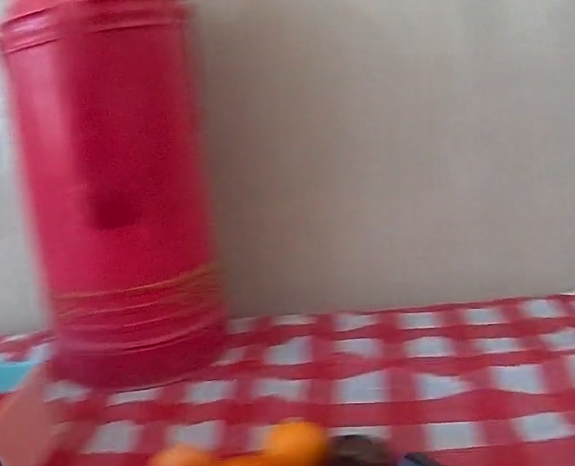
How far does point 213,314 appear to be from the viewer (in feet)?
1.546

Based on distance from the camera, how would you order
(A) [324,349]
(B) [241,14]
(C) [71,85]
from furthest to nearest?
(B) [241,14]
(A) [324,349]
(C) [71,85]

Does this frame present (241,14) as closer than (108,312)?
No

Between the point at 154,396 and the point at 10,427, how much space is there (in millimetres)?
133

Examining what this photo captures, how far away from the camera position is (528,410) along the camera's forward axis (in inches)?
13.95

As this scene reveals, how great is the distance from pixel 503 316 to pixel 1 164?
1.608 feet

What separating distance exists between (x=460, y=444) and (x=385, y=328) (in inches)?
6.86

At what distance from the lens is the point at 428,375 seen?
408 millimetres

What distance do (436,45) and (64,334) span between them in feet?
1.295

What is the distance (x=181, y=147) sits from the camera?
0.439m

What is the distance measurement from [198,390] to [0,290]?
292 millimetres

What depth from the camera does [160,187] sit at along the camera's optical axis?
0.425 m

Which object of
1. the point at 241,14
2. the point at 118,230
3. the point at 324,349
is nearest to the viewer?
the point at 118,230

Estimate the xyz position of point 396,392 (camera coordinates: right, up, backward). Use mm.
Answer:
(74, -104, -397)

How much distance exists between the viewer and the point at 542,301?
20.48 inches

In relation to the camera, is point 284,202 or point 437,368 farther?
point 284,202

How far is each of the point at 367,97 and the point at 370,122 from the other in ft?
0.072

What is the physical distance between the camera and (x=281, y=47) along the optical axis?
0.528 meters

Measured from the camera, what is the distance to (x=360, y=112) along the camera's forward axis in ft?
1.758

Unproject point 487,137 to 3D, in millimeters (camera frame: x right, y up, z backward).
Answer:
(181, 88, -533)

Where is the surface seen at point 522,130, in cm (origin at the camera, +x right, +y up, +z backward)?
(21.4, 9.7, -52.9)

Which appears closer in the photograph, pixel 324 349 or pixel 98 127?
pixel 98 127

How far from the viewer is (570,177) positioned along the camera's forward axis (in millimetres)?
534
